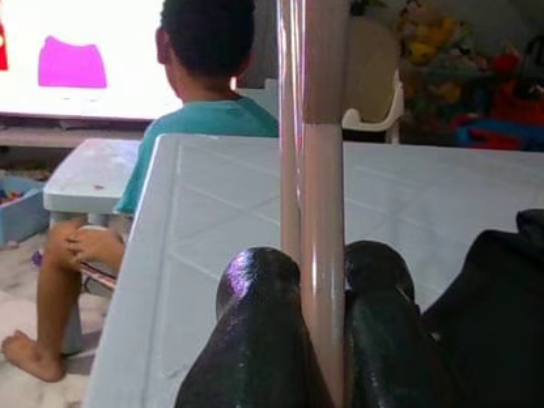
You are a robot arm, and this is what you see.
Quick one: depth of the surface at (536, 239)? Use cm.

34 cm.

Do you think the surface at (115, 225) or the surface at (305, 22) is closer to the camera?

The surface at (305, 22).

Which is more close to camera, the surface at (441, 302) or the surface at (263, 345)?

The surface at (263, 345).

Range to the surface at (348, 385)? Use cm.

7 cm.

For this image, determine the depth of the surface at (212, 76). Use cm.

95 cm.

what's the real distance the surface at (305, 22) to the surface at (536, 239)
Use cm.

31 cm.

